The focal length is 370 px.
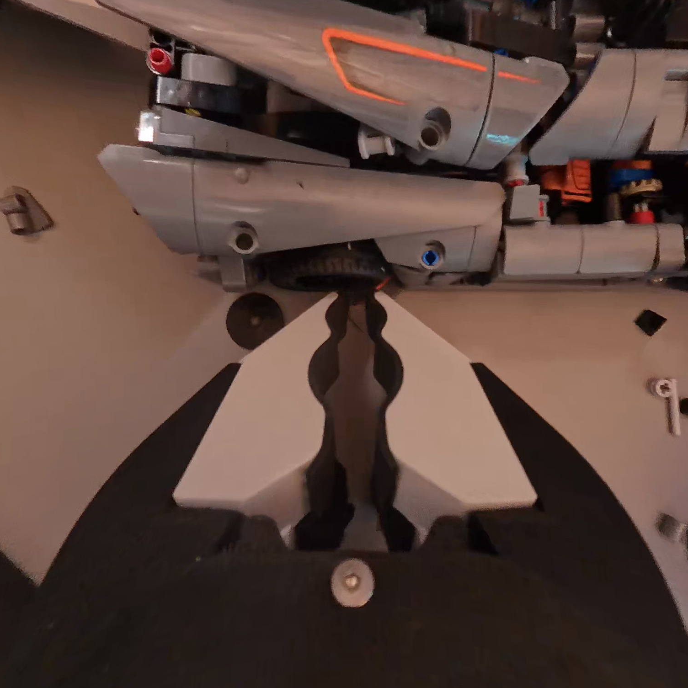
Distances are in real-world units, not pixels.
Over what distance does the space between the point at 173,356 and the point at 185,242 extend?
0.073 metres

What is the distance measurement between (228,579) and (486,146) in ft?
0.344

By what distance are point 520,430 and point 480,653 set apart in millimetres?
42

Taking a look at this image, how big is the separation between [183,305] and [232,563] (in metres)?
0.129

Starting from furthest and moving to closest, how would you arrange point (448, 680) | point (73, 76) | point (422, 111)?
point (73, 76) > point (422, 111) > point (448, 680)

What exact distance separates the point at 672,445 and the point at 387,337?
0.146 metres

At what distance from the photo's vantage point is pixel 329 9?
0.237 feet

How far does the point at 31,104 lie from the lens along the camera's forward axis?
16.2 centimetres

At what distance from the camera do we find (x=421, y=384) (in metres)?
0.088

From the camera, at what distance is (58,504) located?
0.529ft

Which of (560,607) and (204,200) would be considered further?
(204,200)

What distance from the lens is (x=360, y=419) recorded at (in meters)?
0.159

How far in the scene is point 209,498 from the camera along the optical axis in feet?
0.215

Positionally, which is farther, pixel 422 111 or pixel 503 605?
pixel 422 111

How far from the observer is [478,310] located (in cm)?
15.8

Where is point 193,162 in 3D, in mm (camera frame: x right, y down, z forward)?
(-39, -47, 95)

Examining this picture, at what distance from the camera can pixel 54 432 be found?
0.162 m

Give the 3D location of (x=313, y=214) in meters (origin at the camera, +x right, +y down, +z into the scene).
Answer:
(-0.008, -0.036, 0.100)

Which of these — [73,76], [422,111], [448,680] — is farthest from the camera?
[73,76]

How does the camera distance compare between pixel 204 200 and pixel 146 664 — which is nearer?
pixel 146 664

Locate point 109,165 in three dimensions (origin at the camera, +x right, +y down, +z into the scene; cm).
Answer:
(-5.8, -4.5, 9.2)

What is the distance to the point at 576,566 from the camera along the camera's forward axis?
0.181 ft

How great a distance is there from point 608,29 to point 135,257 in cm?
18.1
